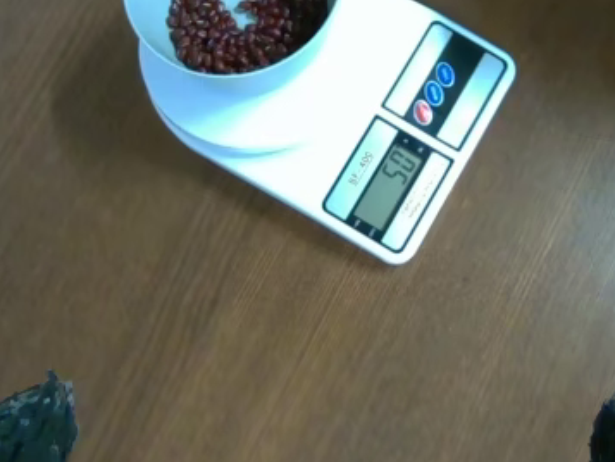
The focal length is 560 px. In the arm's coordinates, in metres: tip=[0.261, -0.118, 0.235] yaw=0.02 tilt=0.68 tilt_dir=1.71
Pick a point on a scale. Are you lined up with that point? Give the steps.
Scale: pixel (376, 138)
Going straight down, the gripper lands at: (376, 368)
Error right in the image ≈ 0.001 m
Error up in the image ≈ 0.136 m
Image right, in the arm's axes = (cos(yaw), sin(yaw)) = (cos(0.02), sin(0.02)) = (1.000, 0.020)
Image up, in the arm's axes = (-sin(yaw), cos(yaw)) = (-0.020, 1.000)
Move = error right × image right + error up × image up = 0.001 × (1.000, 0.020) + 0.136 × (-0.020, 1.000) = (-0.002, 0.136) m
Target = tip + move = (0.261, -0.118) + (-0.002, 0.136) = (0.259, 0.018) m
Length of the move = √((-0.002)² + 0.136²) = 0.136 m
Lined up (within 0.02 m)? 0.136 ≥ 0.02, so no
